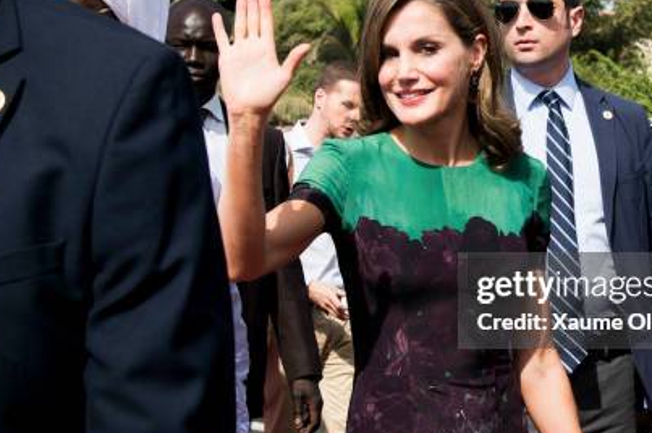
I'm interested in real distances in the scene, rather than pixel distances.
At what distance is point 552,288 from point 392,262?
5.64 ft

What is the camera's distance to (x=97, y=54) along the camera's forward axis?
1781mm

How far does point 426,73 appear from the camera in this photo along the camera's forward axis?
3.56 m

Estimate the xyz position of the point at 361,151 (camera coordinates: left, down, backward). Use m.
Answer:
(-0.09, -0.16, -3.50)

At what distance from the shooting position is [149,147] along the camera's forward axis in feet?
5.71

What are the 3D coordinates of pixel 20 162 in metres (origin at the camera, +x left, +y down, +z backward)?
(0.37, -0.07, -1.71)

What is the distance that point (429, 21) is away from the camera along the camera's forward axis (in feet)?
11.8

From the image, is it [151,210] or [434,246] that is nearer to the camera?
[151,210]

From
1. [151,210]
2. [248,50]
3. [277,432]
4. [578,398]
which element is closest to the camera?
[151,210]

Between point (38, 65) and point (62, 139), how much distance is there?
4.4 inches

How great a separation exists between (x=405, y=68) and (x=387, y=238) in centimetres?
47

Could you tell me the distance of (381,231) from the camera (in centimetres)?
338

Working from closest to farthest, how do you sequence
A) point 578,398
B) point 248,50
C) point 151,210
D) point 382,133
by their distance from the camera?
point 151,210 < point 248,50 < point 382,133 < point 578,398

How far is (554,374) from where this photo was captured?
3.52 meters

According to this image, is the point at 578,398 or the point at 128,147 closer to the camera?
the point at 128,147

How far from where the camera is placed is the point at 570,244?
4.96 m

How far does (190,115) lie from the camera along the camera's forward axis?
5.92 ft

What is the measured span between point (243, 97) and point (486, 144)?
96 cm

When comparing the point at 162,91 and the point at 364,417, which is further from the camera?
the point at 364,417

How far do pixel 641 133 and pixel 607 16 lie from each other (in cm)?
4027

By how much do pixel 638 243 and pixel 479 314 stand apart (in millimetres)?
1910

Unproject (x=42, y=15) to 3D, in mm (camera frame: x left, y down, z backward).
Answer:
(366, -261, -1825)

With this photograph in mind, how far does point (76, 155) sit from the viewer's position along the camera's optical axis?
1723 millimetres
